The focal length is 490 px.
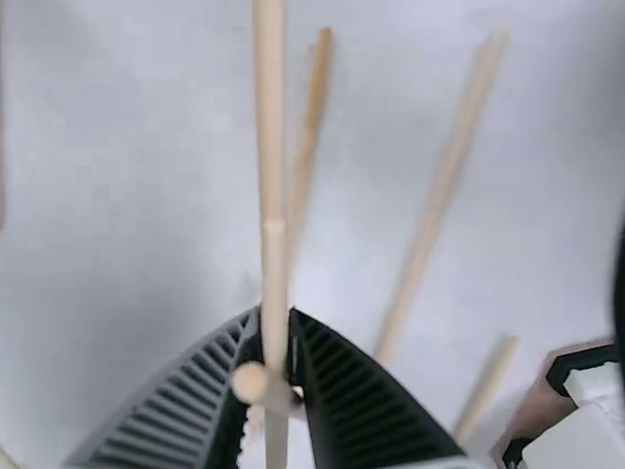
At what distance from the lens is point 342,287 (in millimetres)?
222

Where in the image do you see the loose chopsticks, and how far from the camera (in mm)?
(442,192), 203 mm

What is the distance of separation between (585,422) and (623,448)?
0.060ft

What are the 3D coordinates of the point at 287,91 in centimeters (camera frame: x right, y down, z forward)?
(-0.9, -5.4, 18.5)

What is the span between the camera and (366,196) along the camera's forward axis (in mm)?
203

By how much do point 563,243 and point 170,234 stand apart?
0.169 m

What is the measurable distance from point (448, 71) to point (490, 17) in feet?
0.072

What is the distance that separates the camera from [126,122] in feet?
0.622

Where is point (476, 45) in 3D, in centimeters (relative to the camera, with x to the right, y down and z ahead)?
(5.9, -6.8, 18.0)

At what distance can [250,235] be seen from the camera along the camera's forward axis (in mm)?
211

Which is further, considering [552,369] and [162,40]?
[552,369]

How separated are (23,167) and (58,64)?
0.149 feet

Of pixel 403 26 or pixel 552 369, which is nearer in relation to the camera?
pixel 403 26

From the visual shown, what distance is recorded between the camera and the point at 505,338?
9.19 inches

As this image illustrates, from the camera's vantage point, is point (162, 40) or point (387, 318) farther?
point (387, 318)

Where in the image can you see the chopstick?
[270,105]

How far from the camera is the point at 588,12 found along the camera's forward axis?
0.175 m

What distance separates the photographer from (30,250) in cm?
21.4

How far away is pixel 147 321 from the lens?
0.230 m
